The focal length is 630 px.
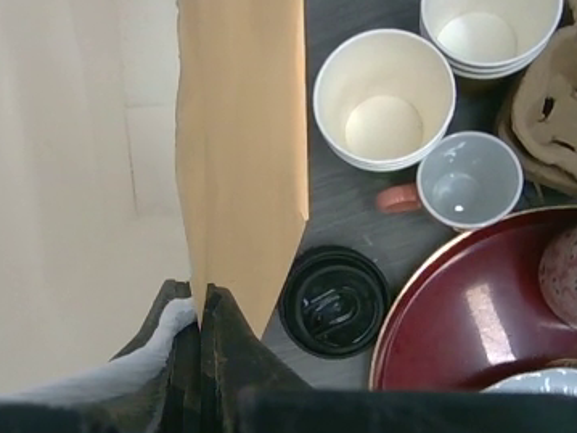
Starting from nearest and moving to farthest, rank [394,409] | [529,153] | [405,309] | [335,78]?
1. [394,409]
2. [335,78]
3. [529,153]
4. [405,309]

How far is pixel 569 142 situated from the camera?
50.5cm

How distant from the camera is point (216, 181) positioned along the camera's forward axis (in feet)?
0.56

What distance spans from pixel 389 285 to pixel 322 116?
178 millimetres

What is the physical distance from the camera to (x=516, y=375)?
49.4cm

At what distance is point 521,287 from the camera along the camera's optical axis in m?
0.51

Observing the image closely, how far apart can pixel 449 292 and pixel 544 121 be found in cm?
14.9

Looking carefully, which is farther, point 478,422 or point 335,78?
point 335,78

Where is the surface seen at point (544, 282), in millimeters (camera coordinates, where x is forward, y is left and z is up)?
(492, -187, -49)

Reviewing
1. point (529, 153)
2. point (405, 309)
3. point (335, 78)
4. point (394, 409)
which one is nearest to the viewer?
point (394, 409)

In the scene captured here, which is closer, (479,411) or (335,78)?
(479,411)

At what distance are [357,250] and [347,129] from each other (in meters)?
0.10

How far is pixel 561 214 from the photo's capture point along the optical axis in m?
0.50

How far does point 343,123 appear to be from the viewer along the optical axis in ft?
1.67

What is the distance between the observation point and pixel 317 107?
0.42 meters

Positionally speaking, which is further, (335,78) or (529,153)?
(529,153)

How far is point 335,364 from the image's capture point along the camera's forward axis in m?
0.54

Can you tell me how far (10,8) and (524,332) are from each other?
16.82 inches

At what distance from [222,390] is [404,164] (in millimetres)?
362

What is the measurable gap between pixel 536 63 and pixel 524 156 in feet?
0.22

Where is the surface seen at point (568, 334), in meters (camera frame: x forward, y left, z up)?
(0.505, -0.210, -0.089)

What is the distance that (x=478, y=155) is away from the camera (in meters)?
0.46

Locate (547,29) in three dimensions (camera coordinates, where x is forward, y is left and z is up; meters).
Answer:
(0.436, -0.169, 0.123)
